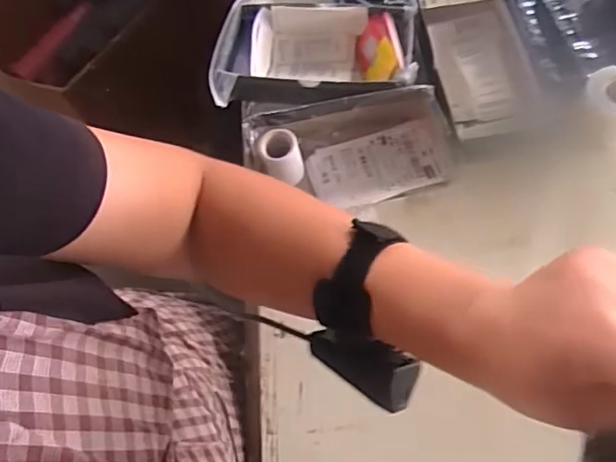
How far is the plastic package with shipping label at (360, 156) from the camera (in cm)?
60.7
